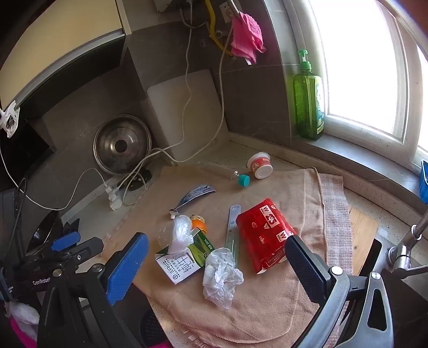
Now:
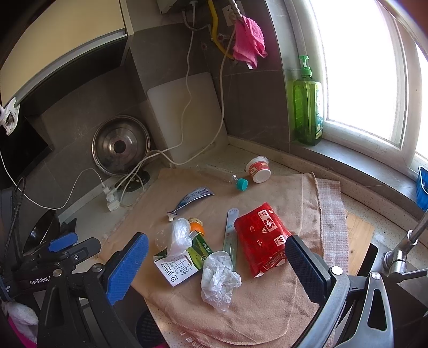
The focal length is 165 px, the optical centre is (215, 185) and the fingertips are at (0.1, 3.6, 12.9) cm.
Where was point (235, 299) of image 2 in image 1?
[238, 297]
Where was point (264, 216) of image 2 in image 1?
[266, 212]
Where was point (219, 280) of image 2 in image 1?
[221, 277]
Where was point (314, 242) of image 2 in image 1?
[317, 238]
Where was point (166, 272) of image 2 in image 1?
[168, 270]
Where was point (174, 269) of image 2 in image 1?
[176, 266]
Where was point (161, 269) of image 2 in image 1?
[163, 266]
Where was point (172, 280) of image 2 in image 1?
[174, 277]
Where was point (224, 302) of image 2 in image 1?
[227, 299]
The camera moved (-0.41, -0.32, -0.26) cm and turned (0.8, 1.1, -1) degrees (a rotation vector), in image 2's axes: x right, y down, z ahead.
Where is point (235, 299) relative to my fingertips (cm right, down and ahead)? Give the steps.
Same point in image 1: (238, 297)
Lens distortion: too large to triangulate
Depth by eye: about 23.8 cm
Right of the camera: about 3.5 cm
Down from the camera: about 20.0 cm
From the fingertips = (right, down, depth) - fingertips = (3.5, 20.0, 23.8) - (0.1, 3.6, 12.9) = (3.4, 16.4, 10.9) cm
If I closed now, would that point be between the fingertips? no
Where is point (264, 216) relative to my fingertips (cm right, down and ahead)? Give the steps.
Same point in image 1: (266, 212)
Lens distortion: small
Corrected for the turn = (266, 212) rotated by (-0.8, -1.1, 1) degrees = (262, 215)
Disparity in x = 262 - 264 = -2 px, too small to triangulate
Depth by eye: about 30.8 cm
Right of the camera: about 9.6 cm
Down from the camera: about 6.1 cm
From the fingertips = (right, down, depth) - fingertips = (9.6, 6.1, 30.8) - (0.1, 3.6, 12.9) = (9.5, 2.5, 17.9) cm
If I closed now, would that point be between the fingertips? no
